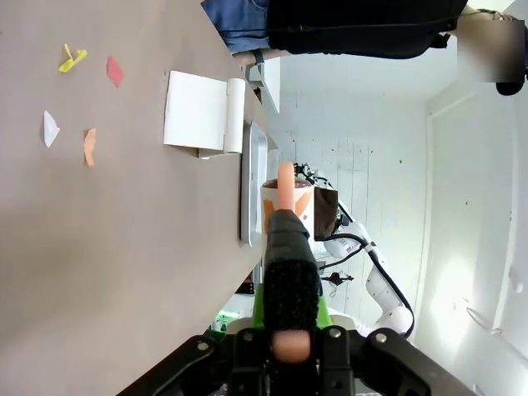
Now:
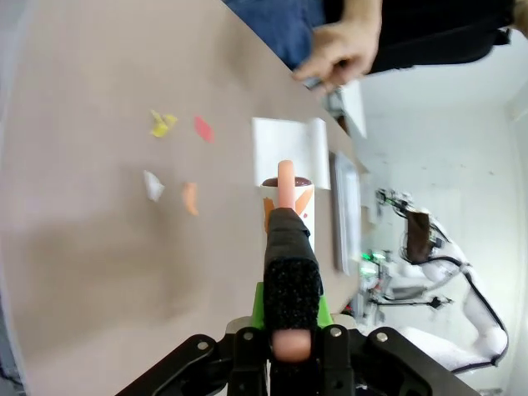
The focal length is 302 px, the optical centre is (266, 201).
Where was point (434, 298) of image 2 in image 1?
[333, 273]
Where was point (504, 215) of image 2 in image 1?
[410, 203]
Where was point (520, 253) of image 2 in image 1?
[423, 240]
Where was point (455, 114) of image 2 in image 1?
[372, 102]
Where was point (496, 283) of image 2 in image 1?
[398, 266]
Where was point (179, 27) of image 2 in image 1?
out of view
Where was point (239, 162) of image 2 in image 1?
[150, 115]
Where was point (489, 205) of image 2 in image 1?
[395, 192]
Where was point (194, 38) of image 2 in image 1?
out of view
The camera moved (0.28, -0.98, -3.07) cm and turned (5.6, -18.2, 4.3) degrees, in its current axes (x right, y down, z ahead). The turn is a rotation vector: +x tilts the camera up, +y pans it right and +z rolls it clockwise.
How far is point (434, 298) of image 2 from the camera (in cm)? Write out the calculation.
Same point in image 1: (333, 273)
Lens distortion: too large to triangulate
Depth ≈ 241.6 cm
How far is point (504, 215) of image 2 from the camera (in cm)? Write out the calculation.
Same point in image 1: (410, 203)
Lens distortion: too large to triangulate
Depth ≈ 322.0 cm
